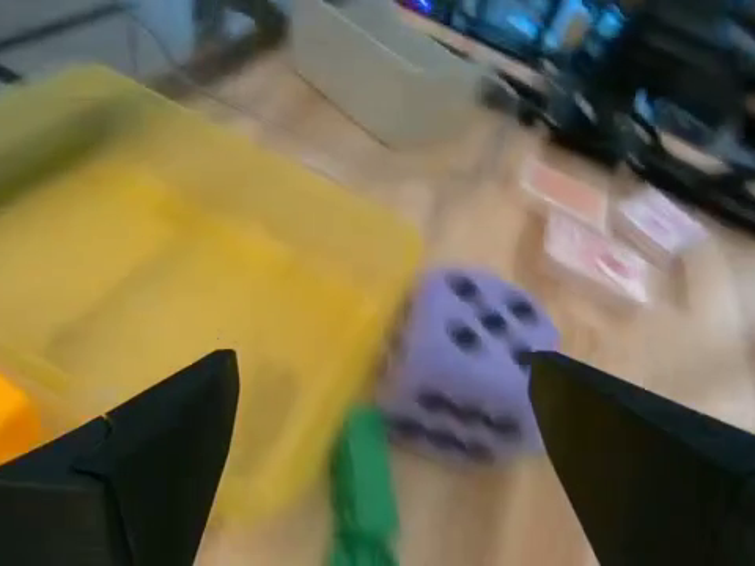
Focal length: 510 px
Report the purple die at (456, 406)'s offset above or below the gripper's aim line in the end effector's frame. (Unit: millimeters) down: 81
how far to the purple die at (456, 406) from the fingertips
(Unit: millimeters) 145
